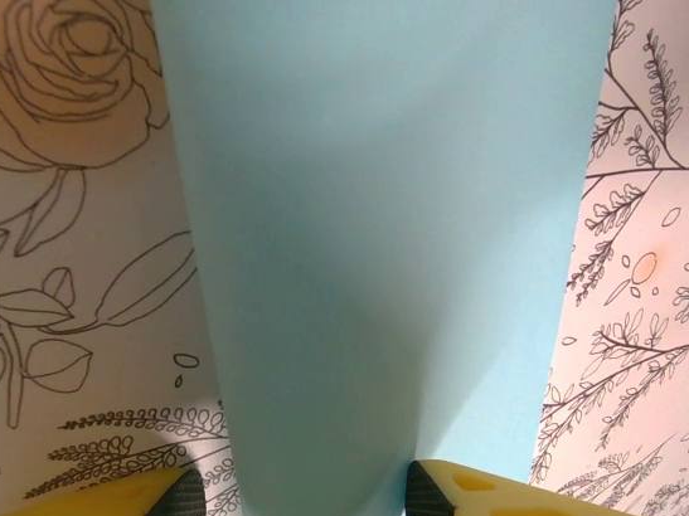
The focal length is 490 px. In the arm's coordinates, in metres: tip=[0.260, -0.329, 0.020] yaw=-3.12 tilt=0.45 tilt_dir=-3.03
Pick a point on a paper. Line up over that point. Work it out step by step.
Paper: pixel (49, 365)
Where the gripper would land: (292, 471)
Offset right in the image ≈ -0.038 m
Offset up in the image ≈ 0.032 m
Image right, in the arm's axes = (cos(yaw), sin(yaw)) = (cos(-3.12), sin(-3.12)) = (-1.000, -0.022)
Image up, in the arm's axes = (-sin(yaw), cos(yaw)) = (0.022, -1.000)
Move = offset right · image right + offset up · image up = -0.038 · (-1.000, -0.022) + 0.032 · (0.022, -1.000) = (0.039, -0.031) m
New position = tip + move = (0.260, -0.329) + (0.039, -0.031) = (0.299, -0.360) m
Length of the move = √(0.039² + (-0.031)²) = 0.050 m
Already lined up (within 0.02 m)? 0.050 ≥ 0.02, so no
